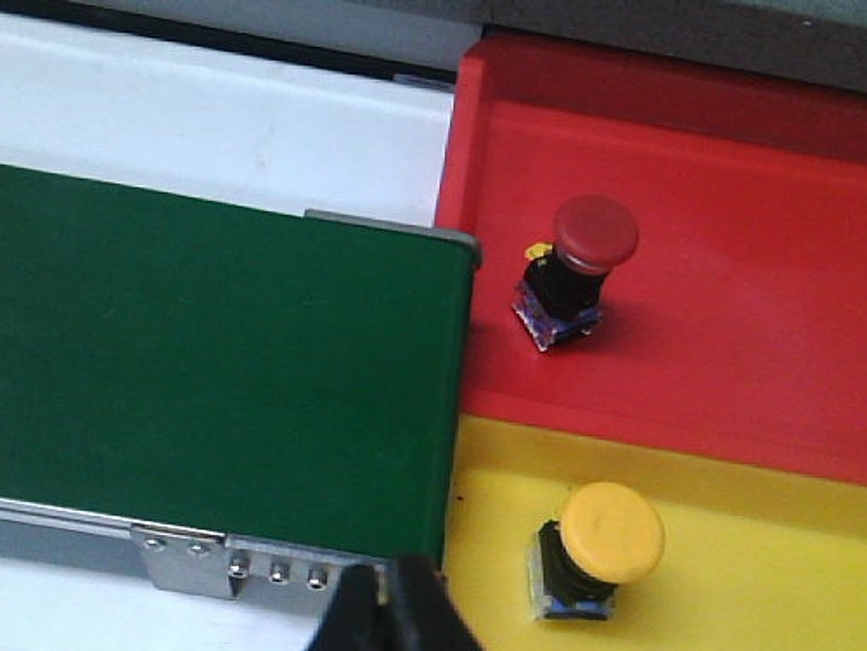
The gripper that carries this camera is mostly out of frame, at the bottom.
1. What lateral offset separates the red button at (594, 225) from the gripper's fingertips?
Right 3.5 in
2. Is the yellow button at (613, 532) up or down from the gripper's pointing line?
Down
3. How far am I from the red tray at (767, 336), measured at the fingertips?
15.3 in
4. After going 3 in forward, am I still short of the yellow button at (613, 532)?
Yes
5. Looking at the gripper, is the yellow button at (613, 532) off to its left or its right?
Right
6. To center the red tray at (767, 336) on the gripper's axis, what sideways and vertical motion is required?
Right 7.7 in, down 2.2 in
